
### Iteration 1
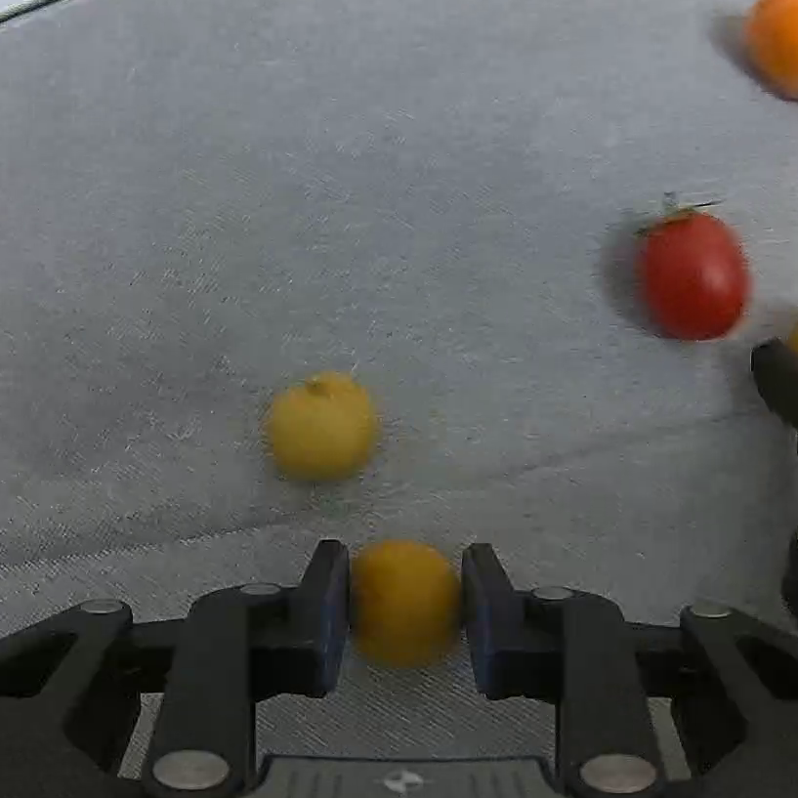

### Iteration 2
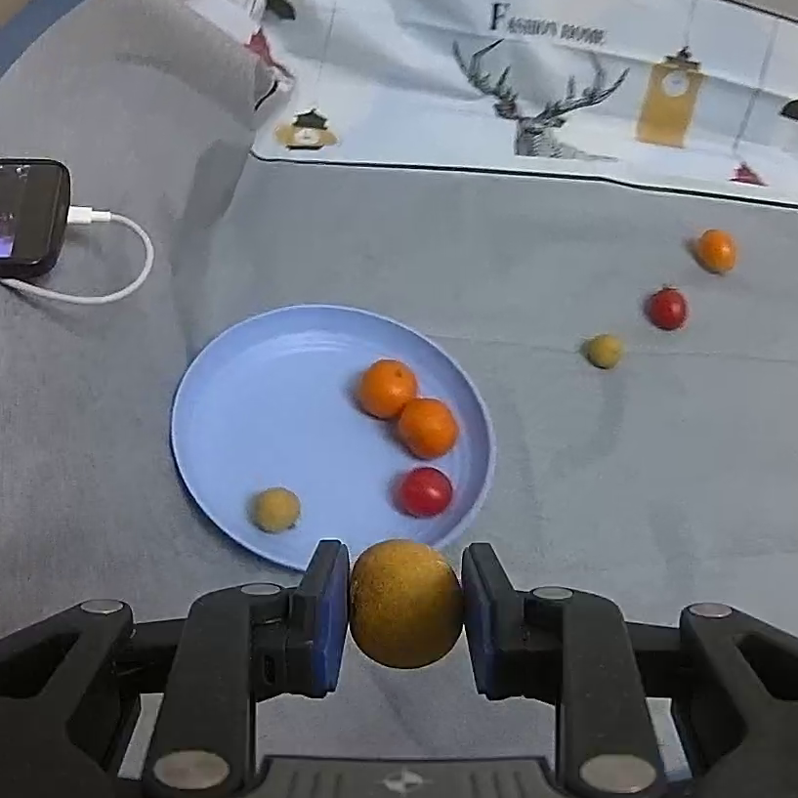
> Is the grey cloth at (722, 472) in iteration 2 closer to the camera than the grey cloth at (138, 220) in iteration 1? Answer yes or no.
No
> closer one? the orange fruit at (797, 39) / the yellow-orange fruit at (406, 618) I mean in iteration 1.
The yellow-orange fruit
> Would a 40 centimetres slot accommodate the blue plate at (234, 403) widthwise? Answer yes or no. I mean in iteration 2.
Yes
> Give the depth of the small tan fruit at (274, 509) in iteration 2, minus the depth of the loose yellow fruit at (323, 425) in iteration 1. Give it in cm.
24.0 centimetres
